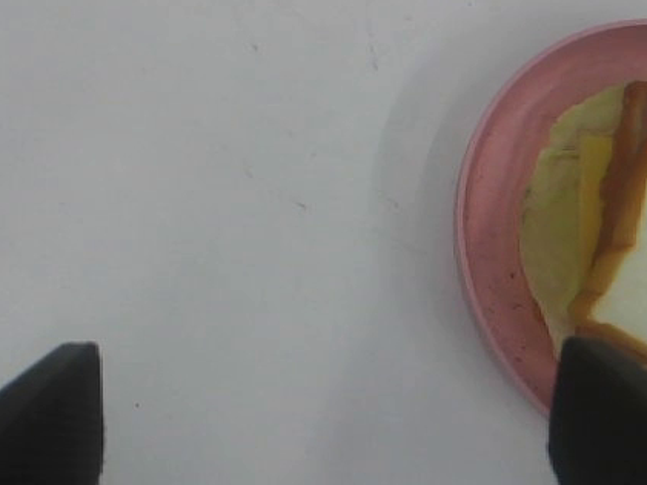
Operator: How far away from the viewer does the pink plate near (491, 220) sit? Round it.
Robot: It's 14 inches away.
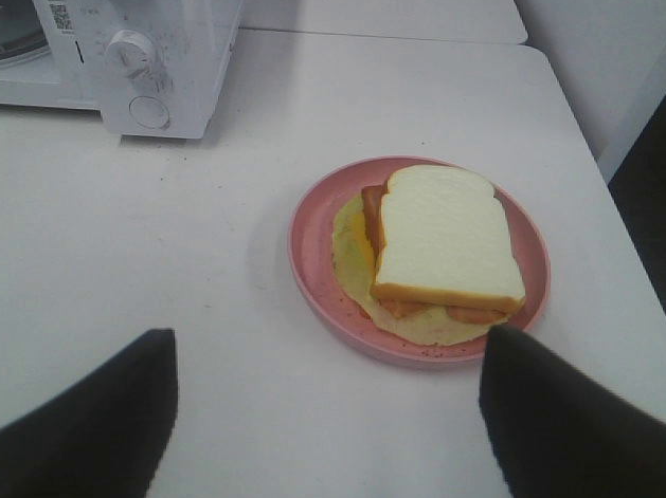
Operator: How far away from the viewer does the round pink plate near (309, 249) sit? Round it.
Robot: It's 17 inches away.
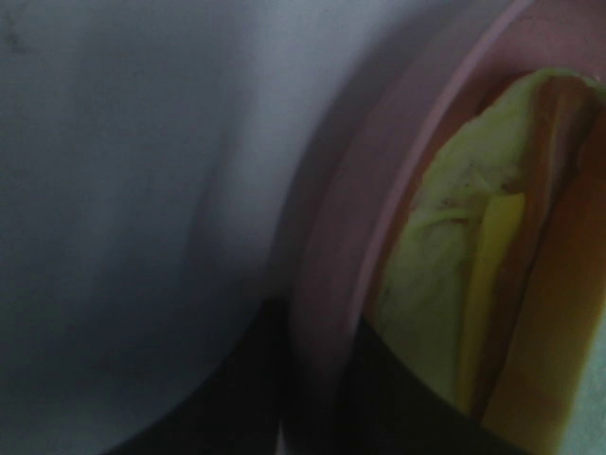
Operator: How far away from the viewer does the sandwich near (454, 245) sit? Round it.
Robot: It's 5 inches away.
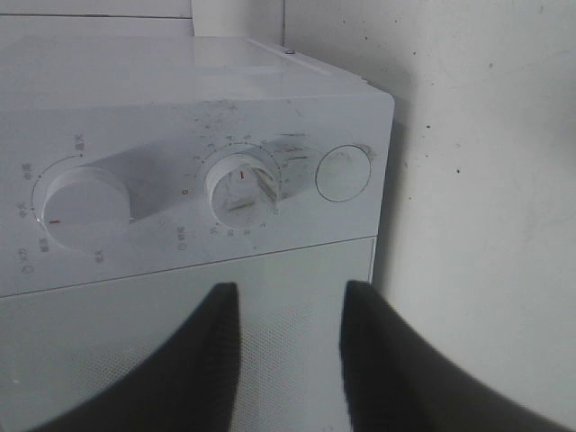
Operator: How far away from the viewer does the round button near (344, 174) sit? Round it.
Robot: It's 11 inches away.
